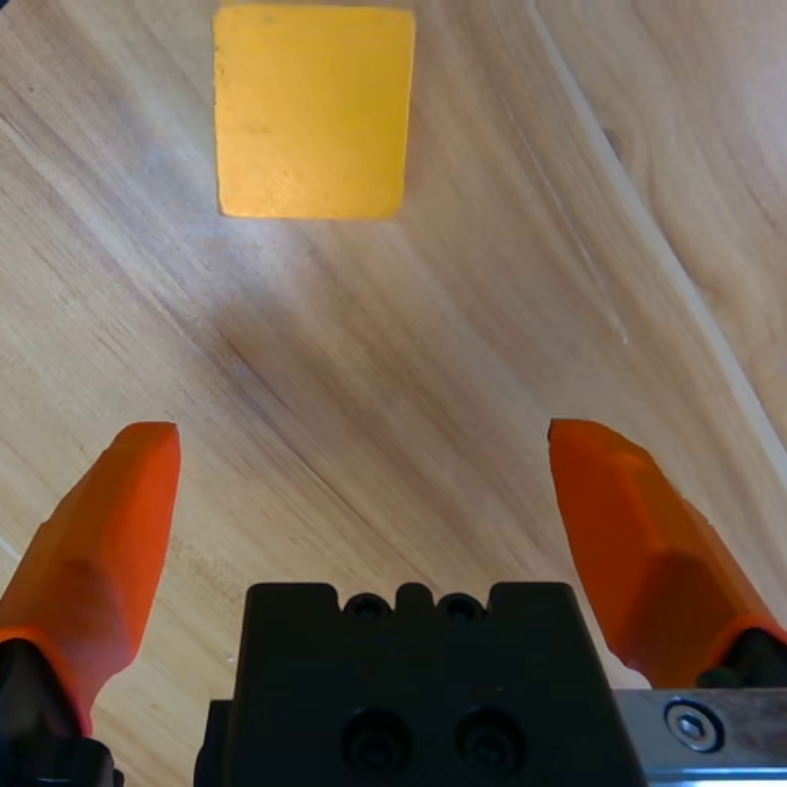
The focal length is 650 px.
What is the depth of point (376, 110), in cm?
12.5
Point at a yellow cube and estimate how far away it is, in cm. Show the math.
Pixel: (310, 77)
Edges: (215, 111), (407, 111)
Size in the image = 407 - 215 = 192 px
Actual size ≈ 3.8 cm
Depth = focal length · actual size / size in the image = 650 · 3.8 / 192 = 12.9 cm
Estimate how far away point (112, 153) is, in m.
0.17
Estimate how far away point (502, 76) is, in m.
0.16
